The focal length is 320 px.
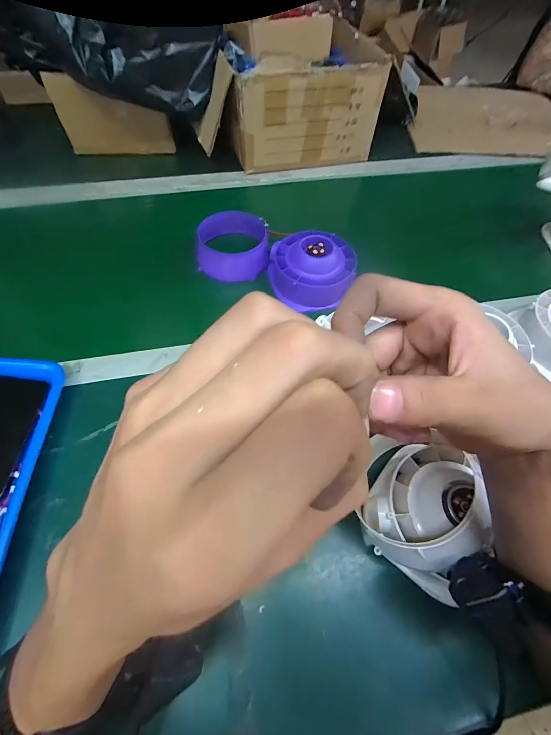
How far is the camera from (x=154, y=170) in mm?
736

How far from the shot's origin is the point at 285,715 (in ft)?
0.900

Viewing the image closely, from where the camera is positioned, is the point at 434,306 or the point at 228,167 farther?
the point at 228,167

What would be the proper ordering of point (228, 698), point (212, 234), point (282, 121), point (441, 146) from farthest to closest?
point (441, 146), point (282, 121), point (212, 234), point (228, 698)

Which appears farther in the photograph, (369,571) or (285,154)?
(285,154)

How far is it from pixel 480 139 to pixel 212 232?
802mm

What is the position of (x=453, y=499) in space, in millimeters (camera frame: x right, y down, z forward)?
(169, 125, 306)

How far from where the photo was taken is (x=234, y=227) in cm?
52.2

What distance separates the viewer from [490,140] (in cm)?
83.6

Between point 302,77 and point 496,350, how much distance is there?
661 millimetres

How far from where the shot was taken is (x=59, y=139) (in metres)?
0.697

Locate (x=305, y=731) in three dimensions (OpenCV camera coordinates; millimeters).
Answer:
(25, 304, 270)

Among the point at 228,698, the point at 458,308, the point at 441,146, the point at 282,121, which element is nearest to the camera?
the point at 458,308

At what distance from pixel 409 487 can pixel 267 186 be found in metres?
0.662

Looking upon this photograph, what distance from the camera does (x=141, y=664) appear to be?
0.651 ft

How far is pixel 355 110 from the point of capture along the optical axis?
63.5cm

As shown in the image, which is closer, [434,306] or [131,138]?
[434,306]

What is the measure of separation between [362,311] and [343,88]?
675 millimetres

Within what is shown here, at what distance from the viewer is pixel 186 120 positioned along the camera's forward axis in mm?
700

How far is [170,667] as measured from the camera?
0.637ft

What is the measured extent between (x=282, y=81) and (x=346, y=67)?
0.410ft

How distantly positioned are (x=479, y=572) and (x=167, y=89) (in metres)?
0.809

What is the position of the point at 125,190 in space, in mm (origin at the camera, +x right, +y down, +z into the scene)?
(-294, -346, 632)
